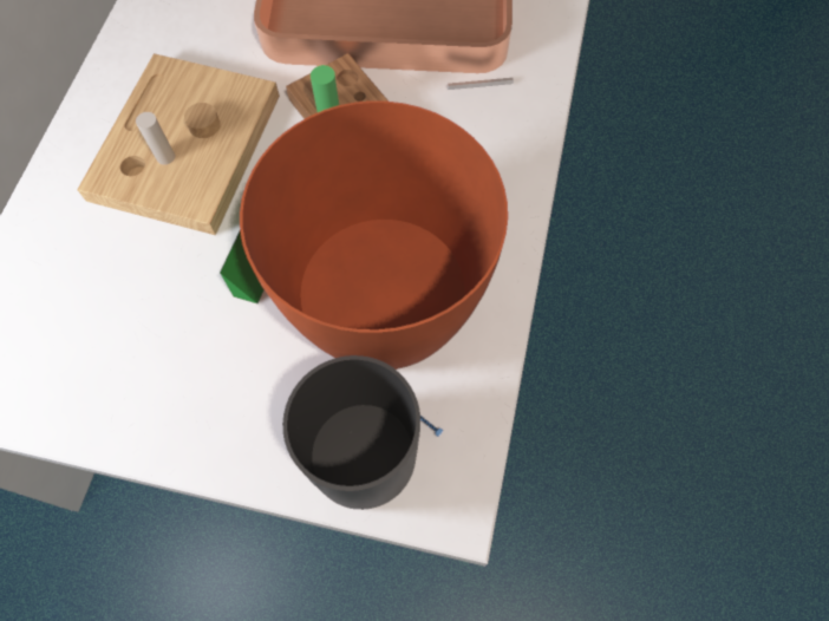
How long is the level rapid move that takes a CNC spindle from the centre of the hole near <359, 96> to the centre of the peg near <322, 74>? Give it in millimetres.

35mm

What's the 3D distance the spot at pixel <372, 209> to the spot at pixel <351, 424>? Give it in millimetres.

202mm

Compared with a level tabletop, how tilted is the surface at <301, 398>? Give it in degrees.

89°

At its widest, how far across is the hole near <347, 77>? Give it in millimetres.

22mm

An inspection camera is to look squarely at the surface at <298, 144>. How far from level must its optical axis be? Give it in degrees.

3°

